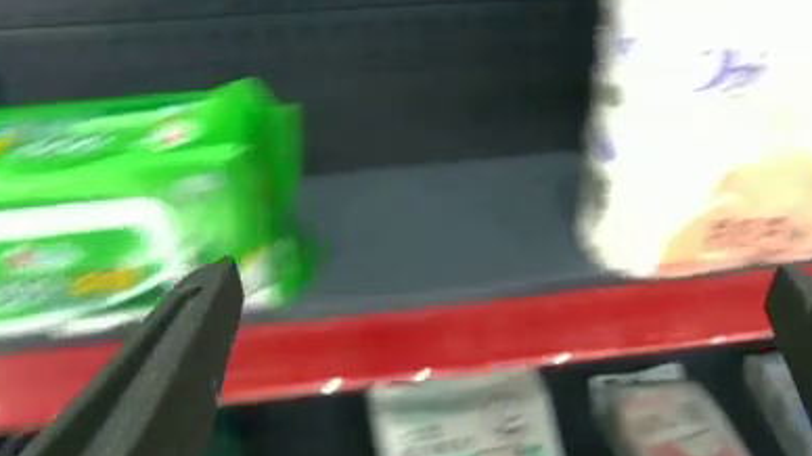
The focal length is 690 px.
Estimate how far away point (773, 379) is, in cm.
81.2
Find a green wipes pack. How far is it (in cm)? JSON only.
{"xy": [24, 220], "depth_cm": 28.5}
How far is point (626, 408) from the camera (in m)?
0.777
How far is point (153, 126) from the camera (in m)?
0.300
